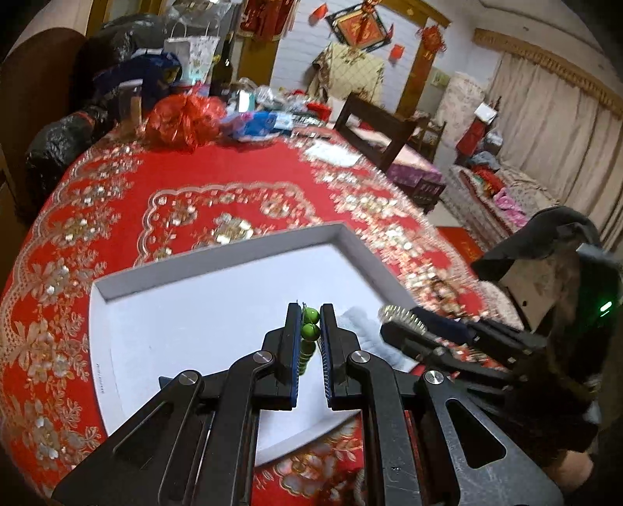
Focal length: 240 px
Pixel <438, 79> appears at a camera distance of 2.447 m.
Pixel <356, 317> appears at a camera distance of 0.234 m.
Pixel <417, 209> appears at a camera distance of 0.517 m.
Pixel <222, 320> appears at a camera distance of 0.231 m.
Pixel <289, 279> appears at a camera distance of 0.288 m.
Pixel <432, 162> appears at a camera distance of 2.999 m.
